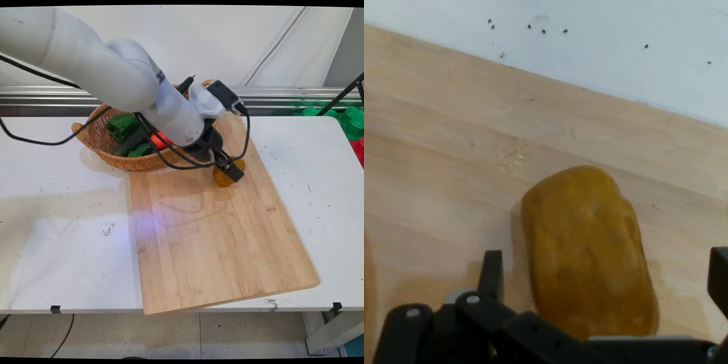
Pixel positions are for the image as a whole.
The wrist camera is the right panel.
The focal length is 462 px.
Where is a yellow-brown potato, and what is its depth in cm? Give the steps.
Location: (590, 249)
Endpoints: (528, 271), (641, 243)
Apparent size = sqrt((641 - 528)^2 + (271 - 243)^2) = 116 px
True size ≈ 5.2 cm
Depth = focal length * true size / apparent size = 462 * 5.2 / 116 = 20.7 cm
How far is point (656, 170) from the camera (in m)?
0.268
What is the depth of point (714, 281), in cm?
17.1
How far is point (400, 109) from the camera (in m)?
0.286
